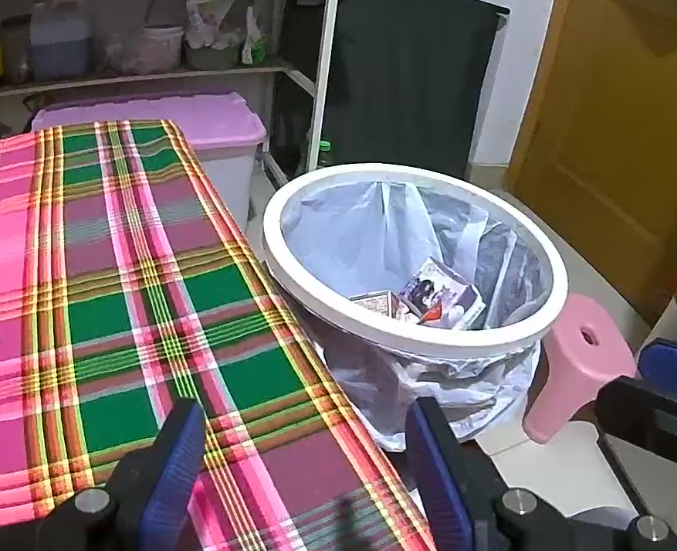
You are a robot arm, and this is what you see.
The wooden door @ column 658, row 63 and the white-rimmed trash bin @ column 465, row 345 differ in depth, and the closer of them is the white-rimmed trash bin.
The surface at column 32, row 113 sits 1.047 m from the camera.
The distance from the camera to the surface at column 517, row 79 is 1.478 m.
